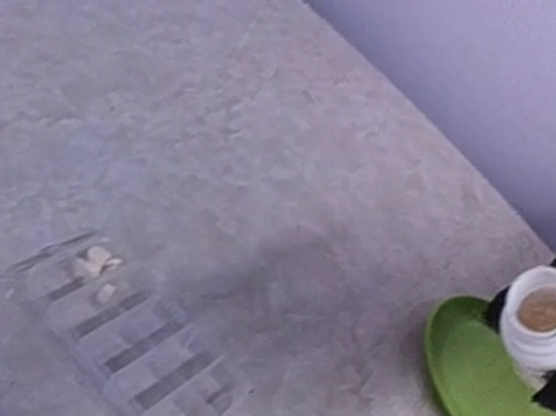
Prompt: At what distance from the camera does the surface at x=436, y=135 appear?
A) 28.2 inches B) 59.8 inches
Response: A)

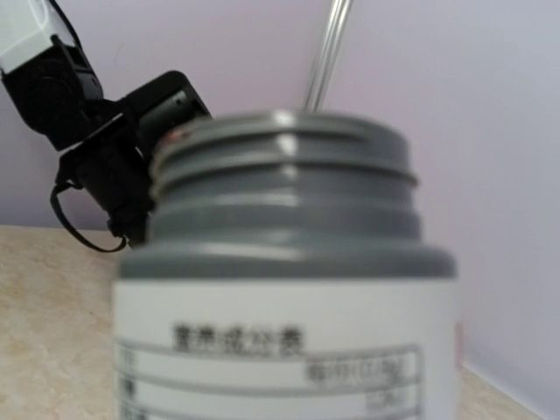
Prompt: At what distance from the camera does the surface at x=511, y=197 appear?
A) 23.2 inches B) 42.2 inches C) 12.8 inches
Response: A)

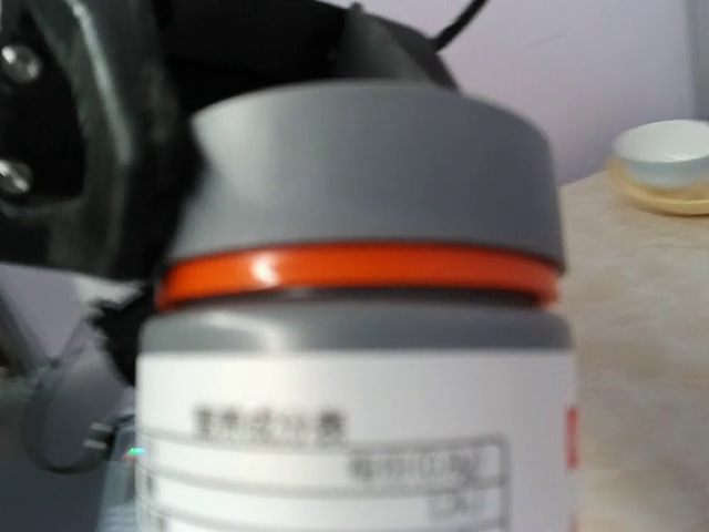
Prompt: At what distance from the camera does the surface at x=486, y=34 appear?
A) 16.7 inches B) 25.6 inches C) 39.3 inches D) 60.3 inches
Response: B)

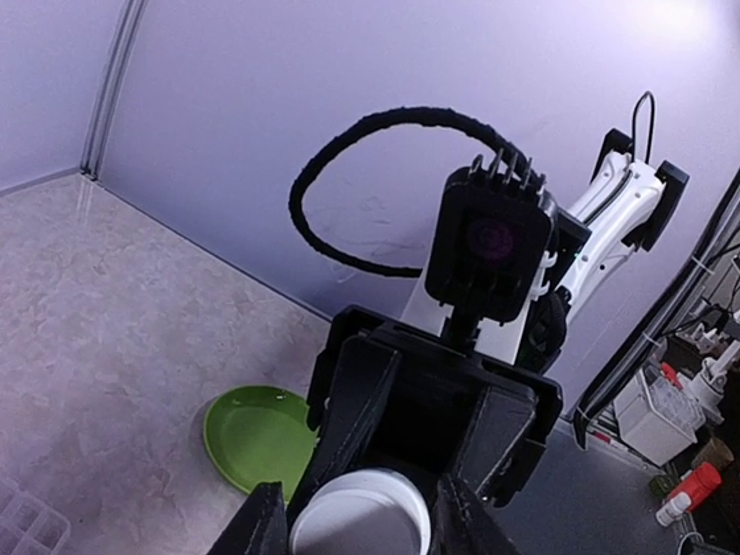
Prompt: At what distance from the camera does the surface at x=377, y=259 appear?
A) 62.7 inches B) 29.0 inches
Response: B)

